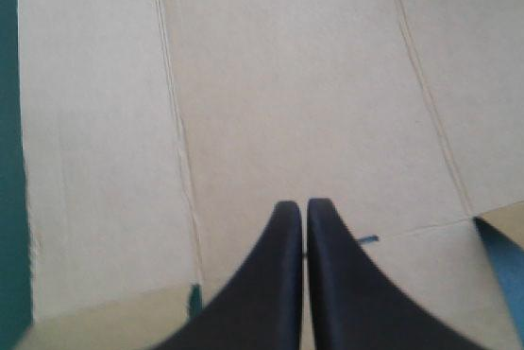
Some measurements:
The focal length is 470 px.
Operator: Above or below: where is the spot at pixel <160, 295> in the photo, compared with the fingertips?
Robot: Below
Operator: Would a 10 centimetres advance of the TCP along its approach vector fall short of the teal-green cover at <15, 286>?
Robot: Yes
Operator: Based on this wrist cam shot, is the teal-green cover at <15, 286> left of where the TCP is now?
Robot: Yes
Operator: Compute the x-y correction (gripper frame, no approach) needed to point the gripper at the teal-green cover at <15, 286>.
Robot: Left by 18.6 centimetres / down by 14.5 centimetres
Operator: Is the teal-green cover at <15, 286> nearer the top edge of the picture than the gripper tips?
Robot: No
